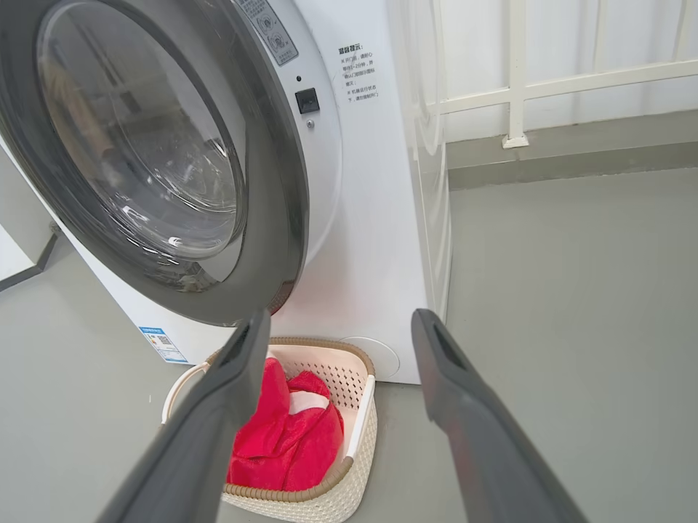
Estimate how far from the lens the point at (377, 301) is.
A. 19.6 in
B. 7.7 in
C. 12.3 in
A. 19.6 in

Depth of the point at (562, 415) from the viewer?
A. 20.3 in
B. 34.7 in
A. 20.3 in

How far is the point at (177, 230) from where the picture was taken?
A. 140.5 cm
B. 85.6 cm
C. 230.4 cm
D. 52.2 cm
D. 52.2 cm

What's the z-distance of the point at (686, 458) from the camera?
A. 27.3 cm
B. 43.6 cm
B. 43.6 cm

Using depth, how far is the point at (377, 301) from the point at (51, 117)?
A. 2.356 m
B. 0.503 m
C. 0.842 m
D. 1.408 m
B. 0.503 m

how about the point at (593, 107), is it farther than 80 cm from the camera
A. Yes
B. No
A. Yes

